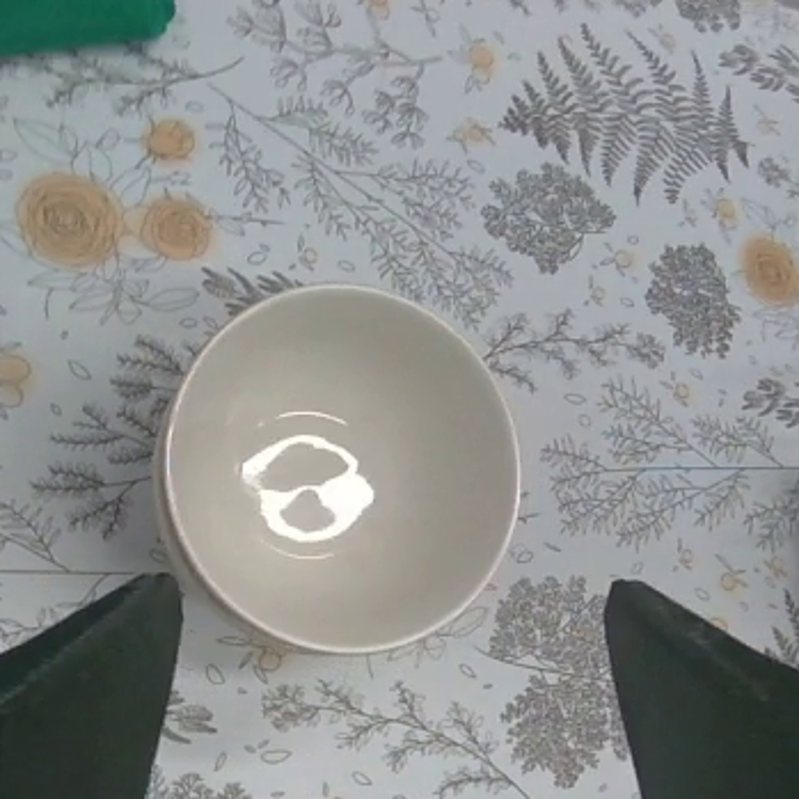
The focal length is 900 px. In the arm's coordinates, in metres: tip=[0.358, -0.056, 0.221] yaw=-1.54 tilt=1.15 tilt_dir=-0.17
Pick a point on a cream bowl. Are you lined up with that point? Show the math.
Cream bowl: at (342, 463)
Going straight down, the gripper lands at: (175, 652)
Error right in the image ~ 0.054 m
Error up in the image ~ 0.071 m
Image right, in the arm's axes = (cos(yaw), sin(yaw)) = (cos(-1.54), sin(-1.54)) = (0.031, -1.000)
Image up, in the arm's axes = (-sin(yaw), cos(yaw)) = (1.000, 0.031)
Move = error right * image right + error up * image up = 0.054 * (0.031, -1.000) + 0.071 * (1.000, 0.031) = (0.073, -0.052) m
Target = tip + move = (0.358, -0.056) + (0.073, -0.052) = (0.431, -0.108) m
Distance to move = sqrt(0.073**2 + (-0.052)**2) = 0.090 m
Lined up (within 0.02 m)? 0.090 >= 0.02, so no
